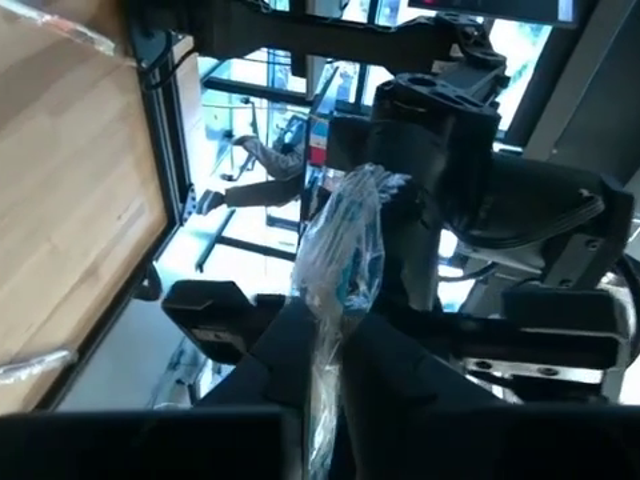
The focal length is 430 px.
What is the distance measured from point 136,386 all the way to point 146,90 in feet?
8.47

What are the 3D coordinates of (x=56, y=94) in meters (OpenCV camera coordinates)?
(-0.286, -0.159, 0.444)

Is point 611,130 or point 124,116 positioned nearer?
point 124,116

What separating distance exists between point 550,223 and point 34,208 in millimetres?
487

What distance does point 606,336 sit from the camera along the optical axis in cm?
13.4

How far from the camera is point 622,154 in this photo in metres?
3.25

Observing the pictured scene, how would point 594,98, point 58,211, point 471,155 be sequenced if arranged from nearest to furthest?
point 471,155 < point 58,211 < point 594,98

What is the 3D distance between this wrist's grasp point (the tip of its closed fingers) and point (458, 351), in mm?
70

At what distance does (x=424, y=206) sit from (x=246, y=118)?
334.4cm

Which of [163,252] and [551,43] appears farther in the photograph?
[551,43]

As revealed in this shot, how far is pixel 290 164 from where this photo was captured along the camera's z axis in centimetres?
307.6

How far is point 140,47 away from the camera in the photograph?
54.8cm

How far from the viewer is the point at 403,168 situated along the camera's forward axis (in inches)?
8.68

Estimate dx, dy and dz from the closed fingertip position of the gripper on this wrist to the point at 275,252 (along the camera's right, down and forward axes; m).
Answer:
(-0.374, 0.085, 3.424)

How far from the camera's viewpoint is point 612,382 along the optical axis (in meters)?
0.15

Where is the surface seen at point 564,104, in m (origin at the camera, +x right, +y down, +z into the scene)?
(1.708, -0.950, 3.133)

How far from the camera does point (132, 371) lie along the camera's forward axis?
261.3 cm

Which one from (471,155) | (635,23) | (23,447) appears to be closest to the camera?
(23,447)

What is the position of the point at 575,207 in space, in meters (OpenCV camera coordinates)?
(0.123, -0.016, 0.217)

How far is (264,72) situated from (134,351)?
2.22 metres

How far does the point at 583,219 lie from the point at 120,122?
55.5 cm

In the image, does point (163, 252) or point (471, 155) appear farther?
point (163, 252)

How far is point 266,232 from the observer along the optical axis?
3938 mm

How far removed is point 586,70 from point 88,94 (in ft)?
11.04

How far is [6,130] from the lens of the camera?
392 mm

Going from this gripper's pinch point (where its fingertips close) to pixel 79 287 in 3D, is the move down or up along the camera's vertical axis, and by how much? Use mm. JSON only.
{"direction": "down", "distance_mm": 46}

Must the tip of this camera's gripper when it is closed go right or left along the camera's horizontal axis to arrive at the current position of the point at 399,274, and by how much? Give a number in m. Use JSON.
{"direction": "right", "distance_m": 0.029}
